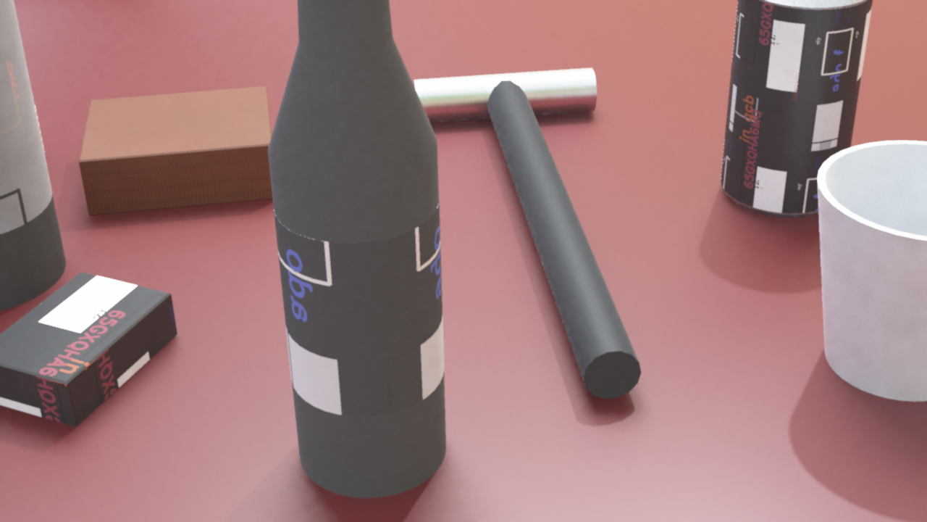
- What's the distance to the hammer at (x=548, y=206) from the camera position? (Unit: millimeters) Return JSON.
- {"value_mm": 659}
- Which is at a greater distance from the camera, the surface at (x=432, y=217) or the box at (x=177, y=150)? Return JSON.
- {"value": "box at (x=177, y=150)"}
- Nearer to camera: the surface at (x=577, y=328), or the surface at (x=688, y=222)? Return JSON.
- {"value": "surface at (x=577, y=328)"}
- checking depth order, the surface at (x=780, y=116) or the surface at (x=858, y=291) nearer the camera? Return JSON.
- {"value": "surface at (x=858, y=291)"}
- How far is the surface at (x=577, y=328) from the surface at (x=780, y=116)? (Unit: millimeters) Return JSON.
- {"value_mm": 176}
